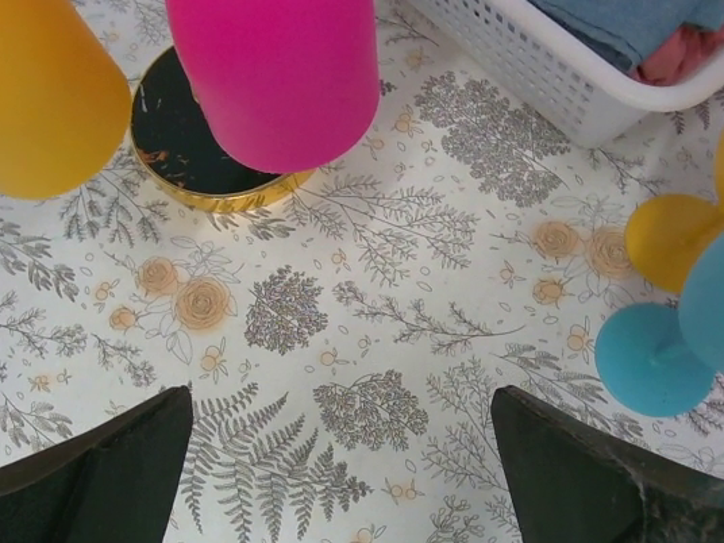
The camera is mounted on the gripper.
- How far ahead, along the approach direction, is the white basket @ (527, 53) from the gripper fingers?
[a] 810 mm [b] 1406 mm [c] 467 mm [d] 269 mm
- [d] 269 mm
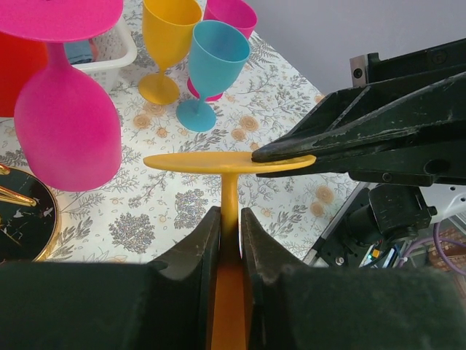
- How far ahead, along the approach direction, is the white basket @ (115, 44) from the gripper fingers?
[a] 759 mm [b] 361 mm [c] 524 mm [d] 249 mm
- [b] 361 mm
